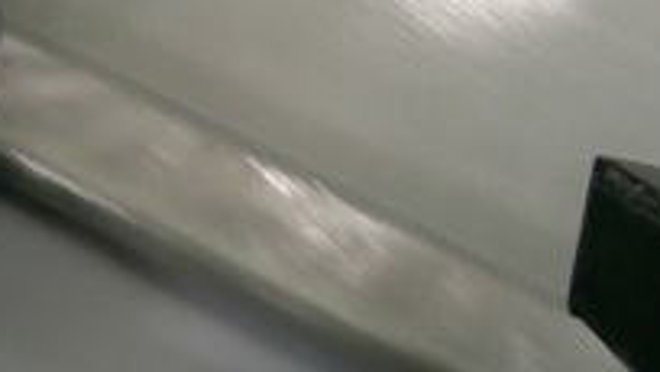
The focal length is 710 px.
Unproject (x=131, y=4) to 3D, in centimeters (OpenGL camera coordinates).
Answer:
(-4.3, 3.9, -14.6)

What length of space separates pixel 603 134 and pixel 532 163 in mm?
22

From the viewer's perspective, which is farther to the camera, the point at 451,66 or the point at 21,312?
the point at 451,66

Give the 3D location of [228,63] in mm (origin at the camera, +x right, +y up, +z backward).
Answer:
(-22, 26, -147)

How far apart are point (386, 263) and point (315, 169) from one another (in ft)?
0.074

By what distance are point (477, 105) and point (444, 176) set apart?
2.2cm

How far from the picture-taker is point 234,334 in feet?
0.402

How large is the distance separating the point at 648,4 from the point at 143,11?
13.1cm

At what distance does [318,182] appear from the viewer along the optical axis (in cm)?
13.9

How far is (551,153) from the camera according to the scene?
0.162 m

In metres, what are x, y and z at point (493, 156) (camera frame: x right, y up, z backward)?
(0.033, 0.006, -0.157)

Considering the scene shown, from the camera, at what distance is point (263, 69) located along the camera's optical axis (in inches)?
5.86

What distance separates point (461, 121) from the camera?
0.520 feet

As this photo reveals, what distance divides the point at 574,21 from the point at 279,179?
0.303 ft

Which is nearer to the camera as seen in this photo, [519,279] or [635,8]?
[519,279]

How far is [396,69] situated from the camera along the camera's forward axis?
0.524ft

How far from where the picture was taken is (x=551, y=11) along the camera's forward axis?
184mm

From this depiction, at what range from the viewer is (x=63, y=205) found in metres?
0.122

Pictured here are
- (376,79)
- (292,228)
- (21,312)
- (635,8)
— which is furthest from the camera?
(635,8)

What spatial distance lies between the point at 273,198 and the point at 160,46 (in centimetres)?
4.1

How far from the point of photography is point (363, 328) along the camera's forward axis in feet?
0.415

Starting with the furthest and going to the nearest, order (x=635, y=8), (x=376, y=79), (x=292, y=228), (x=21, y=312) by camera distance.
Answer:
(x=635, y=8) → (x=376, y=79) → (x=292, y=228) → (x=21, y=312)
